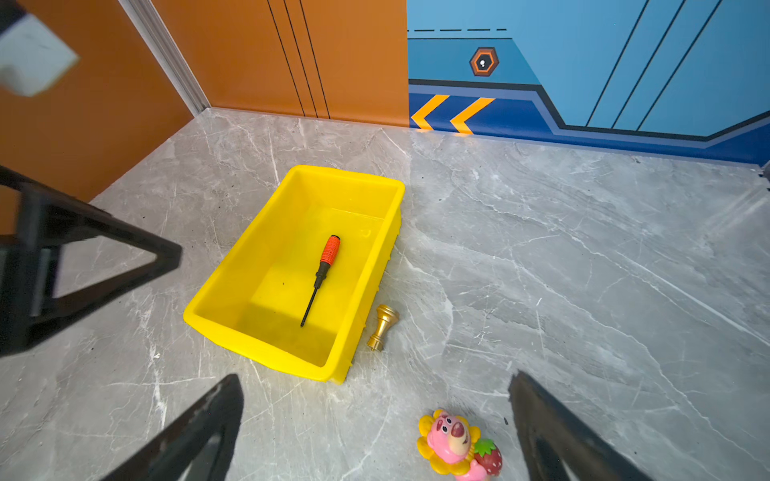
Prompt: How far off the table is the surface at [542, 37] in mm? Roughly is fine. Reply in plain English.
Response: Its height is 144 millimetres.

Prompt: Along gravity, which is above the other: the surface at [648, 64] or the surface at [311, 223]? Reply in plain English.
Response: It's the surface at [648, 64].

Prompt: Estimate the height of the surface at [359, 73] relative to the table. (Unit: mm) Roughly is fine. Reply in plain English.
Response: It's 85 millimetres up.

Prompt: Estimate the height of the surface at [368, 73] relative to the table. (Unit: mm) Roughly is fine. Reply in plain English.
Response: Its height is 86 millimetres.

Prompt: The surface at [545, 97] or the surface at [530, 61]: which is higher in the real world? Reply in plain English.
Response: It's the surface at [530, 61].

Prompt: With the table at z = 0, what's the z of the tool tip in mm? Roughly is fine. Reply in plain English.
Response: I'd estimate 215 millimetres.

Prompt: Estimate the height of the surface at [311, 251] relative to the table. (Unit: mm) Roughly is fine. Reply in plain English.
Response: Its height is 0 millimetres.

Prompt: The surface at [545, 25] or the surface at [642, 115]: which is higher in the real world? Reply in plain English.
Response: It's the surface at [545, 25].

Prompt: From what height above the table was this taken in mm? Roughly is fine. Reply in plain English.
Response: The camera is at 319 millimetres.

